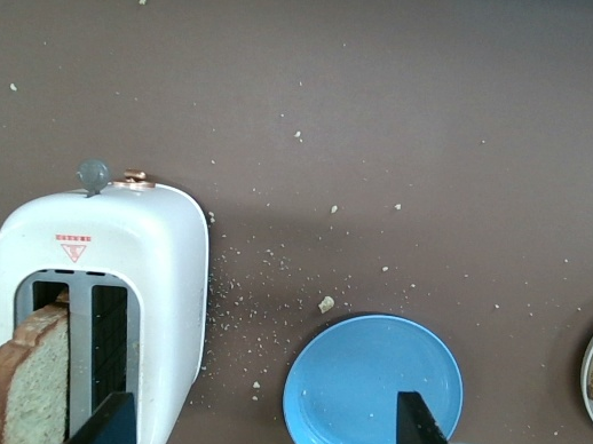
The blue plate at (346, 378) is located 35.6 centimetres from the end effector's fingertips.
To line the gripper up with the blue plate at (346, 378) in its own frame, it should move 6.6 centimetres right and 12.9 centimetres down.
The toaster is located 18.9 centimetres from the end effector's fingertips.
